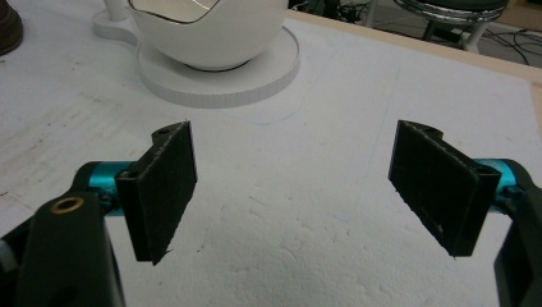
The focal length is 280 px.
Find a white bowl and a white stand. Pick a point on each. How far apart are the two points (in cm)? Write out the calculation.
White bowl: at (211, 33), depth ≈ 20.5 cm
White stand: at (239, 86), depth ≈ 24.3 cm
Gap across the image ≈ 3.4 cm
Depth gap = 24.3 − 20.5 = 3.8 cm
Straight-line distance = √(gap across the image² + depth gap²) = √(3.4² + 3.8²) = 5.1 cm
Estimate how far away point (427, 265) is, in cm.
15.6
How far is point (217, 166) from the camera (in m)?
0.199
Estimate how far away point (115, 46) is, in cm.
30.9
